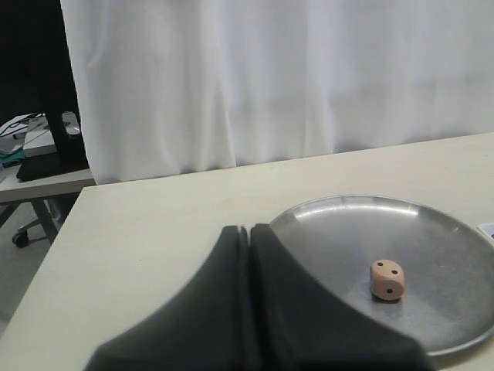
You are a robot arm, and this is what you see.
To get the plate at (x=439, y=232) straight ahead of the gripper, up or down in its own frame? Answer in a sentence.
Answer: Go down.
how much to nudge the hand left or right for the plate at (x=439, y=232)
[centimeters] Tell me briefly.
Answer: Roughly 23.4 cm right for the plate.
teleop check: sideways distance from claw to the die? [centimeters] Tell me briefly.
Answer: Maybe 13.5 cm right.
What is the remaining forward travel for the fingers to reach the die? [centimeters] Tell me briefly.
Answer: Approximately 20.9 cm.
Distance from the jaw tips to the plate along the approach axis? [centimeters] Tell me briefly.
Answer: The plate: 30.9 cm.
